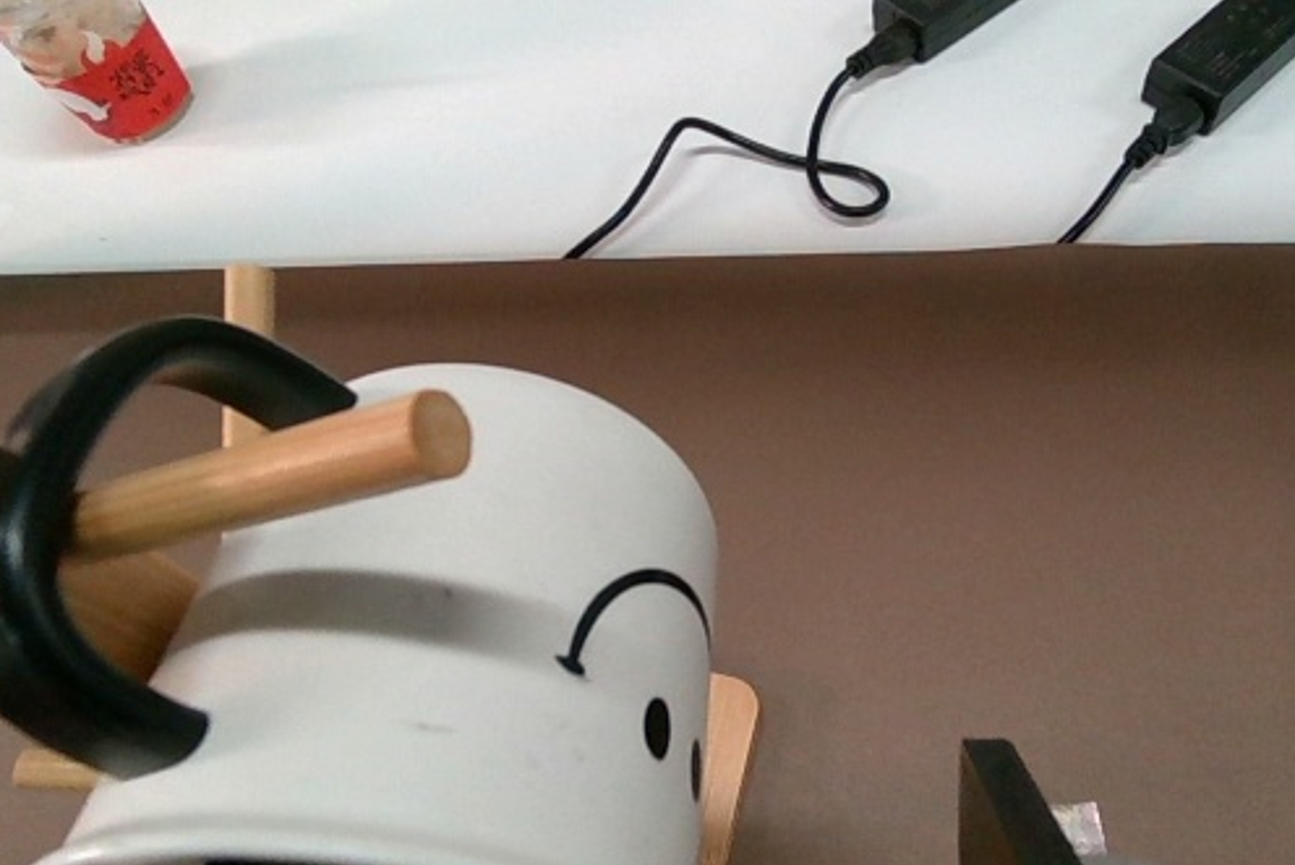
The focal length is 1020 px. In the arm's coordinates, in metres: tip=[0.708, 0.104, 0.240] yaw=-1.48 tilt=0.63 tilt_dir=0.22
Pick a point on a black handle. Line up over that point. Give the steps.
Black handle: at (43, 560)
Going straight down, the gripper lands at: (667, 767)
Error right in the image ≈ -0.061 m
Error up in the image ≈ 0.013 m
Image right, in the arm's axes = (cos(yaw), sin(yaw)) = (cos(-1.48), sin(-1.48)) = (0.091, -0.996)
Image up, in the arm's axes = (-sin(yaw), cos(yaw)) = (0.996, 0.091)
Move = error right × image right + error up × image up = -0.061 × (0.091, -0.996) + 0.013 × (0.996, 0.091) = (0.007, 0.062) m
Target = tip + move = (0.708, 0.104) + (0.007, 0.062) = (0.715, 0.166) m
Length of the move = √(0.007² + 0.062²) = 0.062 m
Already lined up (within 0.02 m)? 0.062 ≥ 0.02, so no
